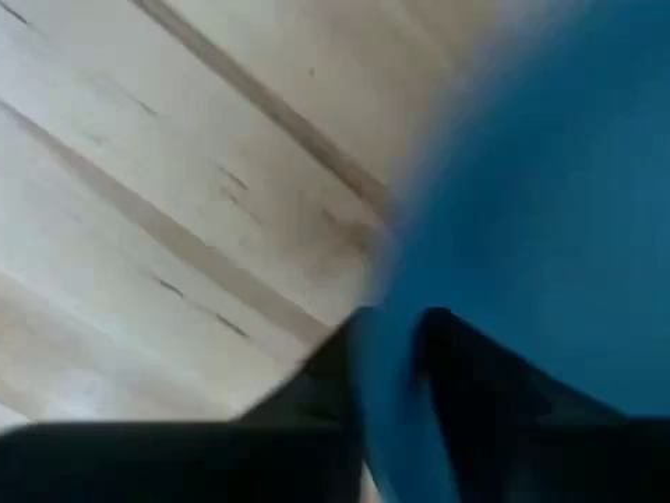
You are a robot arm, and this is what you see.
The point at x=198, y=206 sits 13.3 cm from the camera.
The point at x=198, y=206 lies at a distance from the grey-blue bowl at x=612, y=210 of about 11.5 cm.
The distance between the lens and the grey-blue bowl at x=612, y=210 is 11.9 cm.
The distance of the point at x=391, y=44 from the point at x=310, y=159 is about 3.7 cm.
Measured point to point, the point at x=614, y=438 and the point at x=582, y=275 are 9.5 cm apart.
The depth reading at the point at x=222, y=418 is 16.0 cm.
